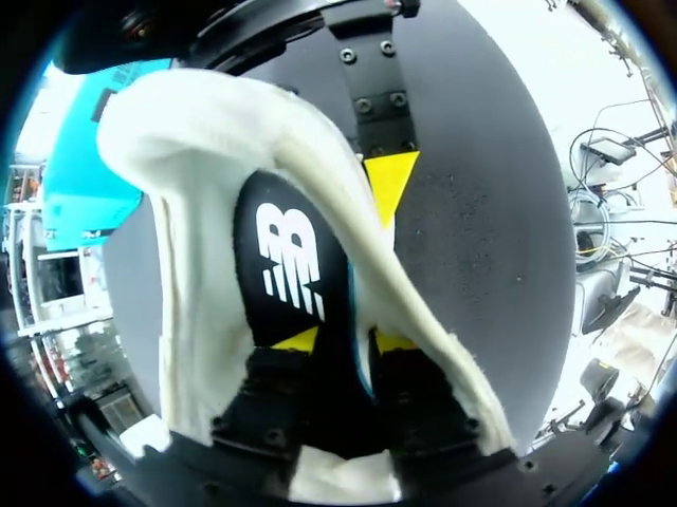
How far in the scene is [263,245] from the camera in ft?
0.333

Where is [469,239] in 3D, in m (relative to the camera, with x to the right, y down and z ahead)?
(0.073, -0.006, 0.115)

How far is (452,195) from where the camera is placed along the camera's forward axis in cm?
11.6

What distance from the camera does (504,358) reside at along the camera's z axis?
112 millimetres

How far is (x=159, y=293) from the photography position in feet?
0.604

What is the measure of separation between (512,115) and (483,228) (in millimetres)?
90

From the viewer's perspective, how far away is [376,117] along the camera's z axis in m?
0.067

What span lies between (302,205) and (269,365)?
0.227 feet

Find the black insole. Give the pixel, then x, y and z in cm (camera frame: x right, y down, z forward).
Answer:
[286, 255], at (-2.6, 0.3, 10.2)

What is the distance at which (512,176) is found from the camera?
0.346 feet

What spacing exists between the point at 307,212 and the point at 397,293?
0.171ft

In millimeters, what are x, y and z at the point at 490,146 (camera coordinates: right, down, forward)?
(93, -65, 107)

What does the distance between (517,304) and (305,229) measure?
0.455 feet

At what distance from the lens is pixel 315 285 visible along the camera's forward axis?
0.337ft

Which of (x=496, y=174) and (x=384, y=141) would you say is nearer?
(x=384, y=141)

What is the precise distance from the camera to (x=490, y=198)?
11.0 cm

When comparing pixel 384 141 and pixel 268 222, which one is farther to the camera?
pixel 268 222

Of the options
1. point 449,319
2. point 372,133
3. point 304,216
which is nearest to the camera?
point 372,133
